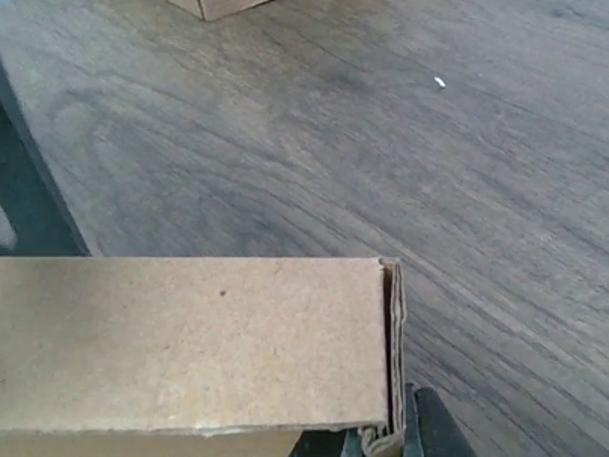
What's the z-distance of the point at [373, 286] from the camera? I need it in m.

0.086 meters

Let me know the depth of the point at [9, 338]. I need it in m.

0.084 meters

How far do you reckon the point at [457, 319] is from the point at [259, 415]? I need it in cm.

18.2 centimeters

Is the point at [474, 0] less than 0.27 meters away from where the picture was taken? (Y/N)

N

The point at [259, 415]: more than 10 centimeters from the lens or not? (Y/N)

N

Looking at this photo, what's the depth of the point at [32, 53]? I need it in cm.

47.0 centimeters

